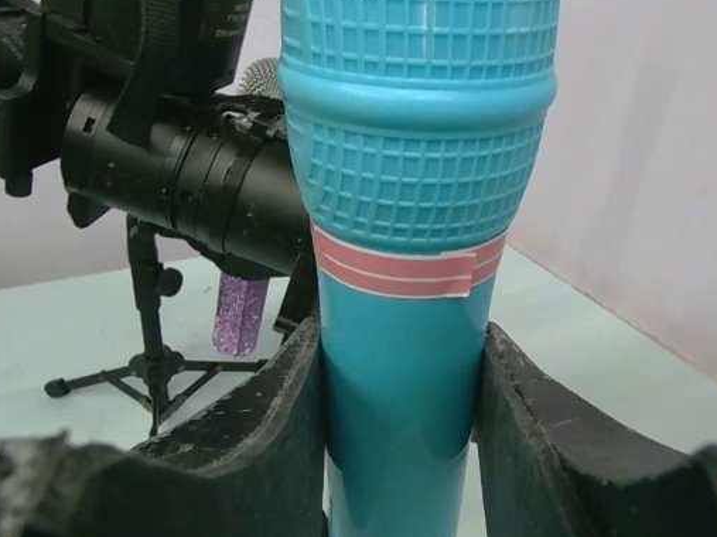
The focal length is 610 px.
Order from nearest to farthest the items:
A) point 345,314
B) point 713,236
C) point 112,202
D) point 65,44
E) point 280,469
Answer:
1. point 280,469
2. point 345,314
3. point 65,44
4. point 112,202
5. point 713,236

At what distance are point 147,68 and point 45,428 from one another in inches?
16.15

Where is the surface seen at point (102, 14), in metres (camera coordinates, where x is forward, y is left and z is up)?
(0.221, 0.090, 0.090)

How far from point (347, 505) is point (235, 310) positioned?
0.370 meters

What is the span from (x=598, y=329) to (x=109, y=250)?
0.625 m

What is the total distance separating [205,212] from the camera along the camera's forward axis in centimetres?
24.6

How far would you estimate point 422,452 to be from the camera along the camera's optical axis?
4.46 inches

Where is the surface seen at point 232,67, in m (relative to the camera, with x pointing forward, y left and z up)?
(0.242, 0.049, 0.079)

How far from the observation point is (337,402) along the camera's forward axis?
114mm

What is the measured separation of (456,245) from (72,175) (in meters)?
0.207

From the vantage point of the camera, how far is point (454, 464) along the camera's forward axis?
12.0 cm

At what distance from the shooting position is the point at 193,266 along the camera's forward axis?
77.8 cm

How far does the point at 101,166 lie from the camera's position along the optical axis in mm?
244

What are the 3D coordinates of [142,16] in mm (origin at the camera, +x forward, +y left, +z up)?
(213, 74, 87)

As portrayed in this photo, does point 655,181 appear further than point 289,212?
Yes

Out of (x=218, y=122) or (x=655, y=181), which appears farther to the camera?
(x=655, y=181)

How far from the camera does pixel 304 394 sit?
10.2cm

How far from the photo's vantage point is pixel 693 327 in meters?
0.657

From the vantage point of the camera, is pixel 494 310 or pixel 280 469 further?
pixel 494 310

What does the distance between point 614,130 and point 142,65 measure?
2.056ft

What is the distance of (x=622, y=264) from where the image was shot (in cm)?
73.2

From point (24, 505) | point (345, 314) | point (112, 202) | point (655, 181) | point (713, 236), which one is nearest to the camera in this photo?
point (24, 505)

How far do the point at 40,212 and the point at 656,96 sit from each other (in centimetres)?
73.3
